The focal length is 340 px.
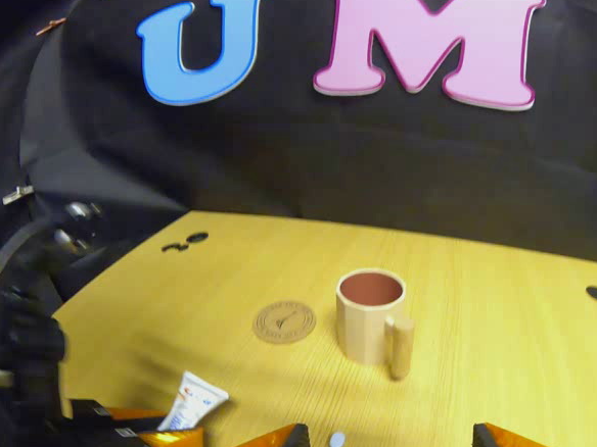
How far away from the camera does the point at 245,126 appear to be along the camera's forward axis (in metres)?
0.644

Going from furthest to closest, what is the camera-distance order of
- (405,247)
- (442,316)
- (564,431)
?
(405,247) > (442,316) > (564,431)

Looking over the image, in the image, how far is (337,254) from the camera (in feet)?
1.987

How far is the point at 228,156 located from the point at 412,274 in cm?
47.9

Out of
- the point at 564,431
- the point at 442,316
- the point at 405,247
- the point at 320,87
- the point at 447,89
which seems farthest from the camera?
the point at 405,247

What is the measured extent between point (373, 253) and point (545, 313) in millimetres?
327

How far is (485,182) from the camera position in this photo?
1.681 feet

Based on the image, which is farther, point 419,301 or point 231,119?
point 231,119

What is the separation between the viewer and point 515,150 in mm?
453

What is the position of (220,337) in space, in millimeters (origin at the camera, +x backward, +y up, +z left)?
(-428, -171, 117)

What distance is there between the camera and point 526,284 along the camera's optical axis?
1.459 feet

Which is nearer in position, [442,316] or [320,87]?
[442,316]

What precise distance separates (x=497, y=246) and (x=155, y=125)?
83.7cm

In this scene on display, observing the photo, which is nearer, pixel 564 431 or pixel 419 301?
pixel 564 431

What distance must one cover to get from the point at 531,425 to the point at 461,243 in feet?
1.460

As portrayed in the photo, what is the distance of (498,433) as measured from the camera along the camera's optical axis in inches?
3.62

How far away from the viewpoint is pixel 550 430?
0.639 ft

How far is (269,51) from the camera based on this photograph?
20.99 inches

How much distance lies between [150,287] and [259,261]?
0.738 feet

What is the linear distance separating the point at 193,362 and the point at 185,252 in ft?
1.179

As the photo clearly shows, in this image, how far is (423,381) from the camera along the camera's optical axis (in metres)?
0.305

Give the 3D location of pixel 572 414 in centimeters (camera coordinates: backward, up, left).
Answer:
(-20.0, -22.6, -28.6)

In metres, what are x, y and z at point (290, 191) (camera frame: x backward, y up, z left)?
(-0.707, 0.078, 0.018)
